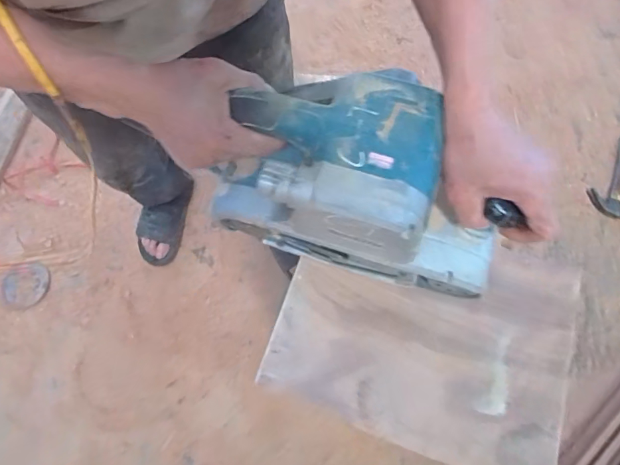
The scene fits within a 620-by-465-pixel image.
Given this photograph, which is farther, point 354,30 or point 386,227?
point 354,30

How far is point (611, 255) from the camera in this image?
1.101m

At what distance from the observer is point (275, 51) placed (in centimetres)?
56.4

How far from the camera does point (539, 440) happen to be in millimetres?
422

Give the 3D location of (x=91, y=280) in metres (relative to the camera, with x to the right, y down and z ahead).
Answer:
(-0.563, 0.119, 1.117)

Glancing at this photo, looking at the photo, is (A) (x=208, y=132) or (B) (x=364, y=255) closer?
(A) (x=208, y=132)

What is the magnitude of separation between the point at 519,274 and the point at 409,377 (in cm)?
16.7

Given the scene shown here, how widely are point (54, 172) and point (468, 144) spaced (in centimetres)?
124.1

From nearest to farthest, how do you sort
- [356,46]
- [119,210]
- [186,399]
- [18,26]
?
[18,26], [186,399], [119,210], [356,46]

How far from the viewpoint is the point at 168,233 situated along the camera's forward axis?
1116 mm

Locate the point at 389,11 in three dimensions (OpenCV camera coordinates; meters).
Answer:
(0.273, -0.756, 1.387)

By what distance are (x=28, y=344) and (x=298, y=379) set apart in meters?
0.929

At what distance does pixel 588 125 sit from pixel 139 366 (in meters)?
1.381

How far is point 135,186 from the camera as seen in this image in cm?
82.0

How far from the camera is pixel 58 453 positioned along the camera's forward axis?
0.985 meters

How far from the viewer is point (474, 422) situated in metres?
0.432

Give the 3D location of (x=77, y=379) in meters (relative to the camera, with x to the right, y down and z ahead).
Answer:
(-0.548, 0.343, 1.044)

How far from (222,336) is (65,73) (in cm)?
80.3

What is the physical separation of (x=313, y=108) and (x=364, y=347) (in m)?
0.254

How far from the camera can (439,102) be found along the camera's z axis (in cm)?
35.6

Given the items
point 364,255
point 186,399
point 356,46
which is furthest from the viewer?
point 356,46

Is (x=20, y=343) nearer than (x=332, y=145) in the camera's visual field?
No

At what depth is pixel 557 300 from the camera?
0.460 m
